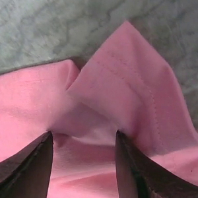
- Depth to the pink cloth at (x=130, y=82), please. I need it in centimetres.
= 13.1
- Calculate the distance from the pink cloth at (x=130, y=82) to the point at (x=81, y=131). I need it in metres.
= 0.041
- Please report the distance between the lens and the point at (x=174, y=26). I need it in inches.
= 4.6
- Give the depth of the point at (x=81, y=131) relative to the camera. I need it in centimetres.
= 14.9
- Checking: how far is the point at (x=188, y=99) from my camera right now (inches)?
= 5.2
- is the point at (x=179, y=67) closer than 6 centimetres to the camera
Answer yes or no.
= No.
